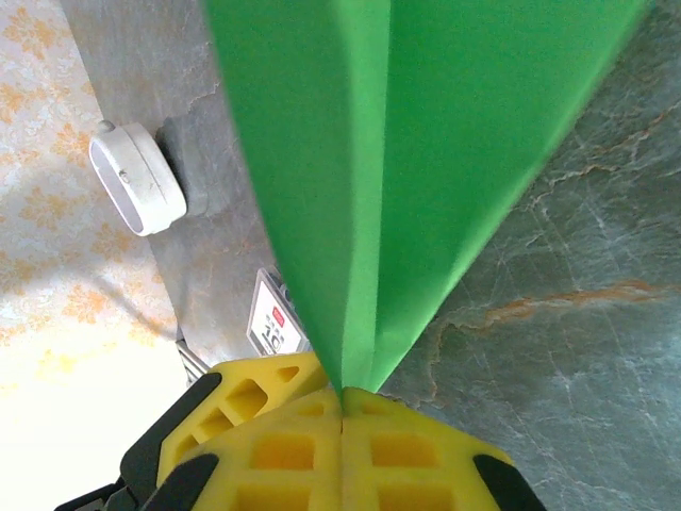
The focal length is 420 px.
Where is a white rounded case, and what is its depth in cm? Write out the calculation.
Position in the image: (133, 176)
Edges: (106, 121), (165, 228)
Apparent span = √((165 − 106)² + (228 − 121)²) = 122 px
Actual span ≈ 9.6 cm
Depth = focal length × actual span ÷ apparent span = 420 × 9.6 ÷ 122 = 33.0 cm
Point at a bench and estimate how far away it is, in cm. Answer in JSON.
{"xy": [575, 320], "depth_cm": 11.6}
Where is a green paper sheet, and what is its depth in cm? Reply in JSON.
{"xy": [447, 160], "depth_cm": 12.0}
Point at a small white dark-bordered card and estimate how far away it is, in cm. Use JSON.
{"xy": [271, 320], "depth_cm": 26.8}
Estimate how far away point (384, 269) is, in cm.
14.2
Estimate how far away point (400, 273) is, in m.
0.141
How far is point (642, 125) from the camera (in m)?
0.088
